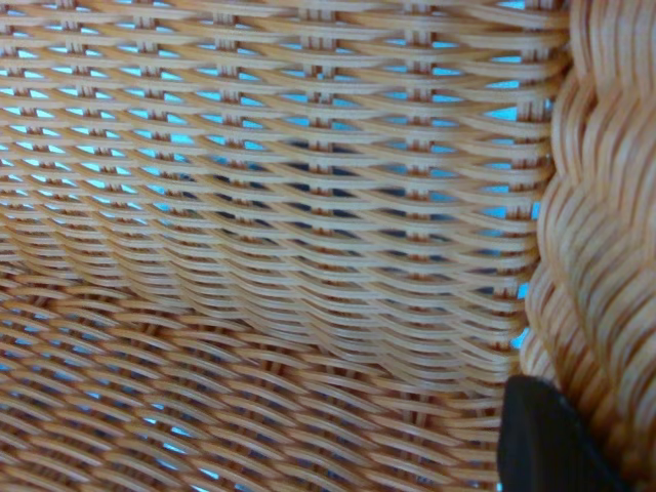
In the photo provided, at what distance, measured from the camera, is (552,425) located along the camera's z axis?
0.101 metres

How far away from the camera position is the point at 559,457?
93 mm

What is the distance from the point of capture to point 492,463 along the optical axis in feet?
0.623

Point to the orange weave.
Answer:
(268, 236)
